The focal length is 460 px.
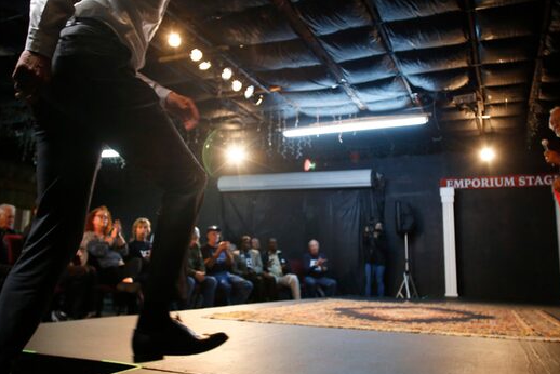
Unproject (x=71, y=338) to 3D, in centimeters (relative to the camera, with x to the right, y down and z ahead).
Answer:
(-76, 55, 172)

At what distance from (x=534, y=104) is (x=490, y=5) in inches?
120

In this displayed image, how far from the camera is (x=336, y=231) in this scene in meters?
9.58

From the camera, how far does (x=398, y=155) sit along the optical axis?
9417 mm

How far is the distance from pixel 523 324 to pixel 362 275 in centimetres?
636

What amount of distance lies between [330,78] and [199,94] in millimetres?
2042

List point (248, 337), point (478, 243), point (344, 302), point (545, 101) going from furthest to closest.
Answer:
point (478, 243) → point (545, 101) → point (344, 302) → point (248, 337)

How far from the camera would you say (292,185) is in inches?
388

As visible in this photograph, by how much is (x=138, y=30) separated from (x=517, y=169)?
8837 mm

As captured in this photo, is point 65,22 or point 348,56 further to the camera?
point 348,56

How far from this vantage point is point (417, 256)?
897 cm

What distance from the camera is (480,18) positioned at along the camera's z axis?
4463 mm

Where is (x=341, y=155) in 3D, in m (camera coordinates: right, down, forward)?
(1.29, -0.69, 9.82)

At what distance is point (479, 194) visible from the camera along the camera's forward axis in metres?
8.87

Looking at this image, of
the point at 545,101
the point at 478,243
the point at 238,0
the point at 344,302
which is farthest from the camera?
the point at 478,243

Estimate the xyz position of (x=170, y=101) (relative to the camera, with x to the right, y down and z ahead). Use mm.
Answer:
(-307, -241, 1276)

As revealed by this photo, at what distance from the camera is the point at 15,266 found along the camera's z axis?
3.42 feet

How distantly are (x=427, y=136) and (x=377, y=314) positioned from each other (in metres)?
5.84

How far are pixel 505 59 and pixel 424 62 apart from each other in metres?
0.91

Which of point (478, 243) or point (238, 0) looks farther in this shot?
point (478, 243)

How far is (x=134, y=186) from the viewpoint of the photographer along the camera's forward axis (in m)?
11.0

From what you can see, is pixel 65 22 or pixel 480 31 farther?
pixel 480 31

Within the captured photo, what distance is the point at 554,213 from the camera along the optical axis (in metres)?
8.30
